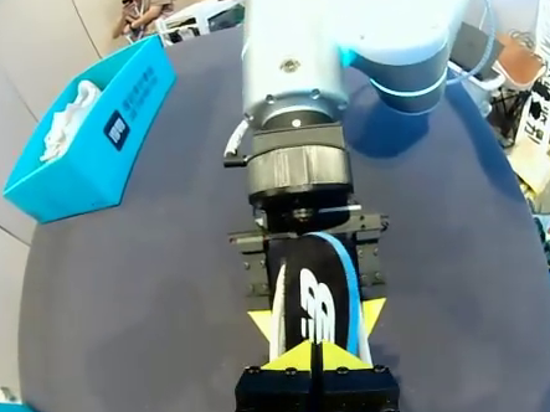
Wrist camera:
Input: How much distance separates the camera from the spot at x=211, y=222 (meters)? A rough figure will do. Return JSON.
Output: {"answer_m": 0.33}
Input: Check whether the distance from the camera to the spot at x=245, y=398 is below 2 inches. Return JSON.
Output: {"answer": false}
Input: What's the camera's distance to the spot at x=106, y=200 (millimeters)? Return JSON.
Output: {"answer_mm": 371}
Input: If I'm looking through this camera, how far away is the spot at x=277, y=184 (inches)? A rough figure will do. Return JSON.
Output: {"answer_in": 6}
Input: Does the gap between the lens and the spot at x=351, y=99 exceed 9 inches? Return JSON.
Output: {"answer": true}
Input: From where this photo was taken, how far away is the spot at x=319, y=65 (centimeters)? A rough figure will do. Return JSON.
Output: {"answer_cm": 19}
